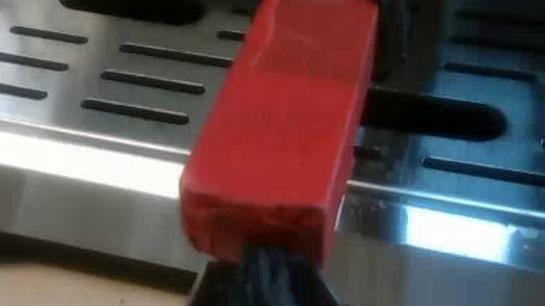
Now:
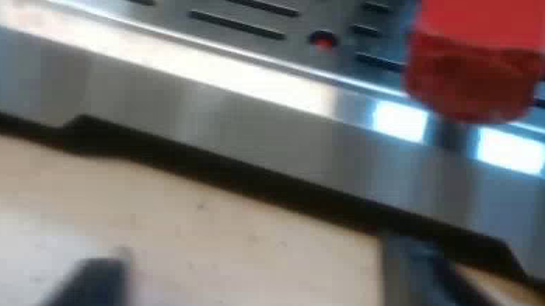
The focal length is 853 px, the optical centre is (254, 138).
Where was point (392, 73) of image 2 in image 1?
hidden
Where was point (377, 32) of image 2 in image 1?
hidden
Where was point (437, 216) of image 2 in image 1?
out of view
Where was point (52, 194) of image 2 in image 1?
out of view
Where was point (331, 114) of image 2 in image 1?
hidden
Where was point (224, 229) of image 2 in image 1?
out of view
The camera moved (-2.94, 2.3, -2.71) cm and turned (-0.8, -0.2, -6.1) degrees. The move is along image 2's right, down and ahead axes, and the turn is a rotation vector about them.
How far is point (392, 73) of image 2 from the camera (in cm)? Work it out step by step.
In image 1: hidden, so can't triangulate
Estimated depth ~ 28.5 cm
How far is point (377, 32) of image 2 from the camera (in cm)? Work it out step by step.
In image 1: hidden, so can't triangulate
Estimated depth ~ 30.3 cm
